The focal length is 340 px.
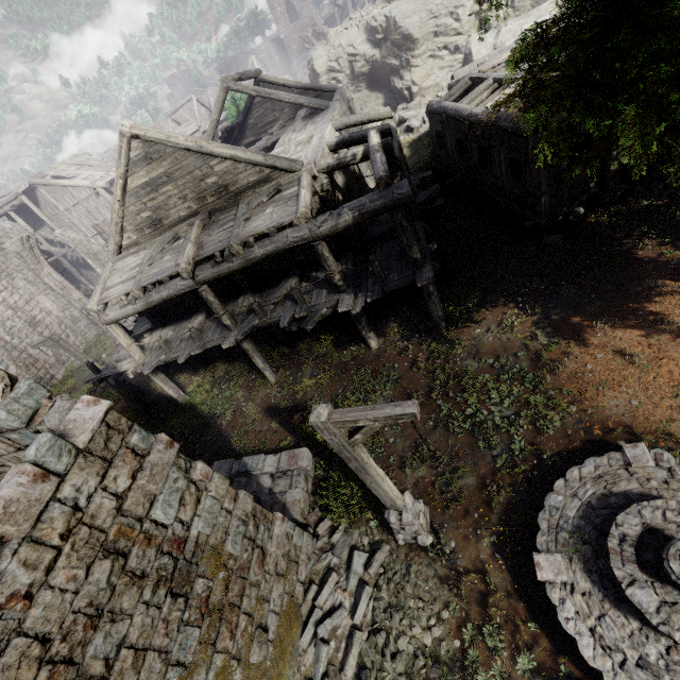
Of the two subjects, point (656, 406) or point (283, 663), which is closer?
point (283, 663)

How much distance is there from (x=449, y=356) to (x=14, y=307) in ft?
94.4

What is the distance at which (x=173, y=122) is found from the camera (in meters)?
46.3

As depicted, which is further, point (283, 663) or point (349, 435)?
point (283, 663)

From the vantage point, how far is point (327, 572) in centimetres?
768

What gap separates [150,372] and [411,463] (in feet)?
35.8

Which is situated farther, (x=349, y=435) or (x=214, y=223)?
(x=214, y=223)

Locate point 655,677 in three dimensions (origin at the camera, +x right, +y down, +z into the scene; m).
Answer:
(4.42, 4.74, 4.77)

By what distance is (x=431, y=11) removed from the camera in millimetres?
23266

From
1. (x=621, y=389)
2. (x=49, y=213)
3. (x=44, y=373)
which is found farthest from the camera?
(x=49, y=213)

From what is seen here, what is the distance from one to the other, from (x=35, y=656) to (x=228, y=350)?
12.9 m

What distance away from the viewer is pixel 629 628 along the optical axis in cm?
517

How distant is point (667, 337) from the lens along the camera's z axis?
7934 mm

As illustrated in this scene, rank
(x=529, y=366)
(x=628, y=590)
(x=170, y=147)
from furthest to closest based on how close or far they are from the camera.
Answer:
(x=170, y=147) → (x=529, y=366) → (x=628, y=590)

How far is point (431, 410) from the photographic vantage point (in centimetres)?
954

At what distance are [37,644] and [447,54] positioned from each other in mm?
32610

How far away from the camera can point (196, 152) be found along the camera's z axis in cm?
1048

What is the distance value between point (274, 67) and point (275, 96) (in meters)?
57.1

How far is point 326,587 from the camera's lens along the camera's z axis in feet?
24.2

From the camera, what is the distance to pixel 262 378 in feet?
45.2

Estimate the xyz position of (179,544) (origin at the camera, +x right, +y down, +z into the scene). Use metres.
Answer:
(-2.38, 3.02, 5.02)

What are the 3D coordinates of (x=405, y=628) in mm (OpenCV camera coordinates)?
(1291, 5700, 6719)

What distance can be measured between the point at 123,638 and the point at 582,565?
22.8 ft
